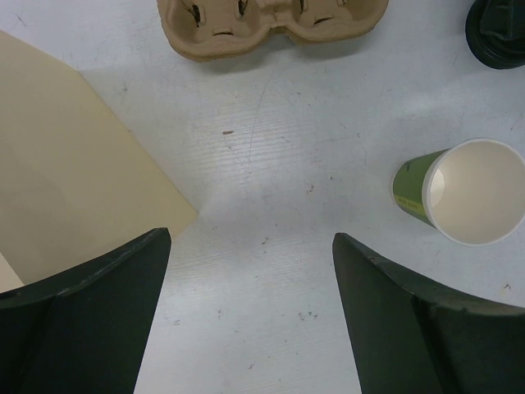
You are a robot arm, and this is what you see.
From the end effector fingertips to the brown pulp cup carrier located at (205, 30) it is 27 cm.
